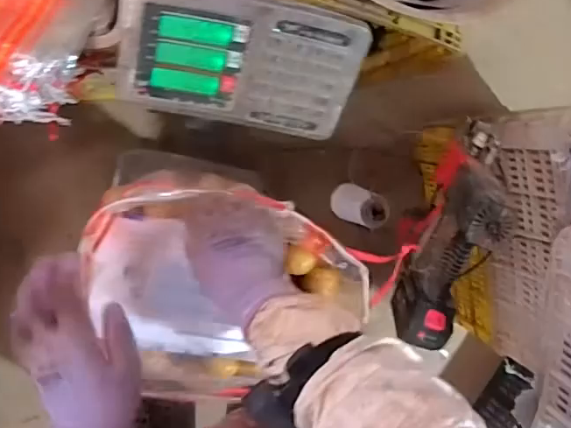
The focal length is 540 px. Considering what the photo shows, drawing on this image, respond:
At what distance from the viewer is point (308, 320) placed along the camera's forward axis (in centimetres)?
43.3

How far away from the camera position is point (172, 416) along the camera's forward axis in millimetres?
993

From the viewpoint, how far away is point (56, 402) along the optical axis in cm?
37.3

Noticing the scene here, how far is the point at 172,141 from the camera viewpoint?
4.021ft

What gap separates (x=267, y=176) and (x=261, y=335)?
31.36 inches

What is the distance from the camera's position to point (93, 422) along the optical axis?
1.192 ft

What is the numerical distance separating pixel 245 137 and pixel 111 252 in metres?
0.724

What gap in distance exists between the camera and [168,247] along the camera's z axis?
0.547 m

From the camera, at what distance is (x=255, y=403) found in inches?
16.64

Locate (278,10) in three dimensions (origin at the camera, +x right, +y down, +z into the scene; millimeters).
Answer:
(-4, -212, 530)

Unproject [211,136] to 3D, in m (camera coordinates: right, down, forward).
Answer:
(-0.164, -0.177, 1.204)

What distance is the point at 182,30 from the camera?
20.79 inches

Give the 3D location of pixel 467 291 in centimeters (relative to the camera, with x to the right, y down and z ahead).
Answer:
(44.0, 17.3, 123.8)

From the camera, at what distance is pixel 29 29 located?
0.566 meters

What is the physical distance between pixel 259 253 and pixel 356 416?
0.199 metres
